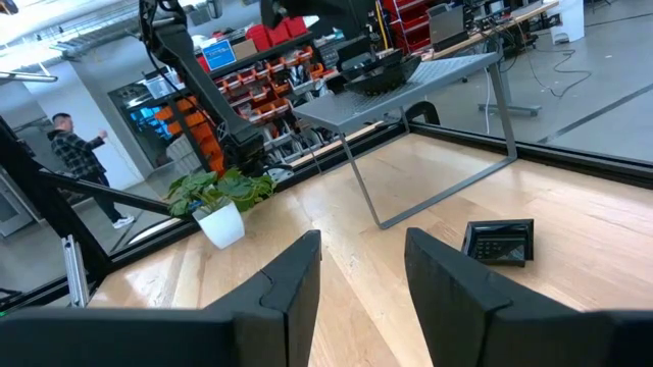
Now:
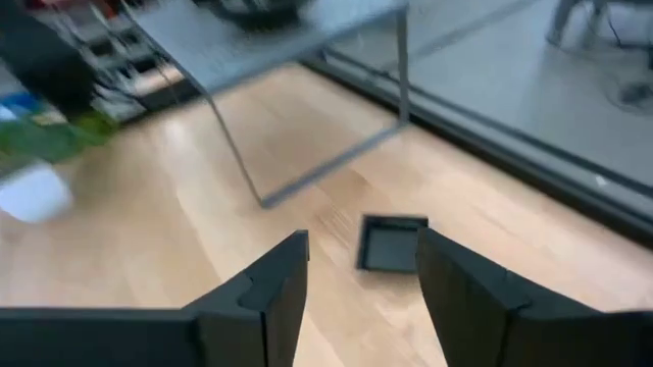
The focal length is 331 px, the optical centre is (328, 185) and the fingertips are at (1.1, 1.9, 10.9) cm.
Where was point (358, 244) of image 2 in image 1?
[464, 245]
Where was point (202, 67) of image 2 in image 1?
[338, 118]
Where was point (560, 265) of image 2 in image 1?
out of view
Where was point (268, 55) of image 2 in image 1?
[384, 103]
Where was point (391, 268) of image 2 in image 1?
[497, 262]
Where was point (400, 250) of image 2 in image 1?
[507, 247]
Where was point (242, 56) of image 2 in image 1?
[365, 108]
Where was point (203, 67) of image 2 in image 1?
[339, 118]
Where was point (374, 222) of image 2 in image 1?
[481, 229]
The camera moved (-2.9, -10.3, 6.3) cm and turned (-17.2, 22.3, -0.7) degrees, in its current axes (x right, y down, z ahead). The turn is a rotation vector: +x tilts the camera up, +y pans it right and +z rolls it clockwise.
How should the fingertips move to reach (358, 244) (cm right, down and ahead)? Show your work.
Same point in image 1: (464, 245)
Lens distortion: small
Without the rotation = (464, 245) rotated by (17.2, -22.3, 0.7) degrees = (327, 144)
Parallax in y = 144 - 244 = -100 px
Pixels from centre = 144 - 185 = -41 px
Depth = (focal length · move down - pixels from centre · move ahead) / parallax = (331 · (-10.3) - (-41) · 6.3) / (-100) = (-3409.3 - (-258.3)) / (-100) = -3151 / (-100) = 31.5 cm
Right of the camera = (x - centre x) · depth / focal length = (358 - 328) · 31.5 / 331 = 2.9 cm
Down from the camera = (y - centre y) · depth / focal length = (244 - 185) · 31.5 / 331 = 5.6 cm
From the fingertips = (right, down, depth) - fingertips = (2.9, 5.6, 31.5) - (1.1, 1.9, 10.9) = (1.8, 3.7, 20.6) cm
Would closing now pinch that exact spot? no
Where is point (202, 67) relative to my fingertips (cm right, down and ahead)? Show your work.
Same point in image 1: (338, 118)
Lens distortion: small
Without the rotation = (338, 118) rotated by (17.2, -22.3, 0.7) degrees = (197, -7)
Parallax in y = -7 - 67 = -74 px
Pixels from centre = -7 - 185 = -192 px
Depth = (focal length · move down - pixels from centre · move ahead) / parallax = (331 · (-10.3) - (-192) · 6.3) / (-74) = (-3409.3 - (-1209.6)) / (-74) = -2199.7 / (-74) = 29.7 cm
Right of the camera = (x - centre x) · depth / focal length = (202 - 328) · 29.7 / 331 = -11.3 cm
Down from the camera = (y - centre y) · depth / focal length = (67 - 185) · 29.7 / 331 = -10.6 cm
From the fingertips = (right, down, depth) - fingertips = (-11.3, -10.6, 29.7) - (1.1, 1.9, 10.9) = (-12.4, -12.5, 18.8) cm
Would closing now pinch that exact spot? no
